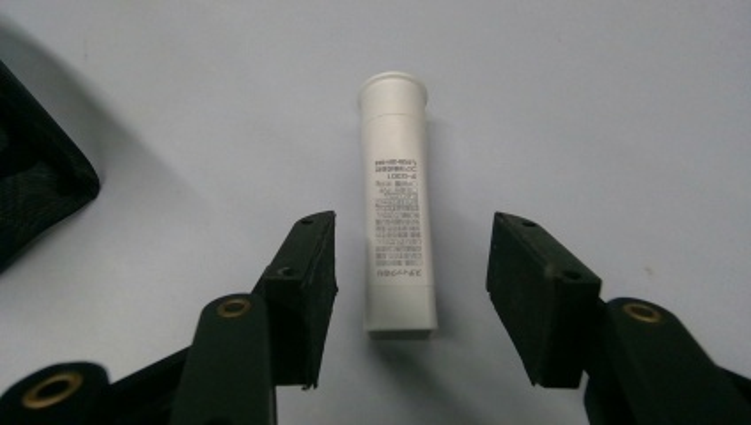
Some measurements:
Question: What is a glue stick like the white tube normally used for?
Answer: Sticking paper together

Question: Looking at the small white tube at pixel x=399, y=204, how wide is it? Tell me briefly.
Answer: Roughly 1.9 cm.

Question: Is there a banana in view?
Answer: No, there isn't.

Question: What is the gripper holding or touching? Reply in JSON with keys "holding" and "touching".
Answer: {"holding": null, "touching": null}

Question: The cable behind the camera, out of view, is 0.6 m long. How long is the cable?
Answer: The cable is 0.6 m long.

